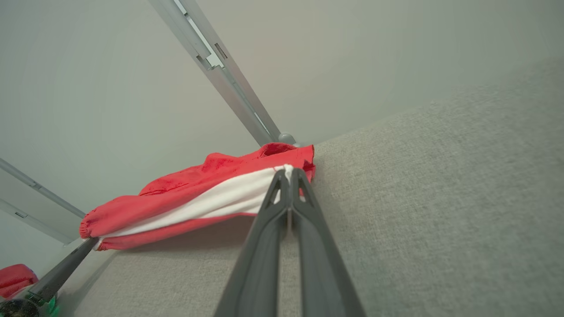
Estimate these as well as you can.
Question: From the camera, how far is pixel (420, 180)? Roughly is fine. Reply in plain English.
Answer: Looking through the camera, pixel (420, 180) is about 15 cm away.

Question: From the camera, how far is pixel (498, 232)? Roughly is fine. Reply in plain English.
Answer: Looking through the camera, pixel (498, 232) is about 11 cm away.

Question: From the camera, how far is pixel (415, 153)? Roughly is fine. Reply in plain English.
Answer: Looking through the camera, pixel (415, 153) is about 18 cm away.

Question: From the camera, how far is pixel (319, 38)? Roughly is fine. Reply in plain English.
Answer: Looking through the camera, pixel (319, 38) is about 43 cm away.

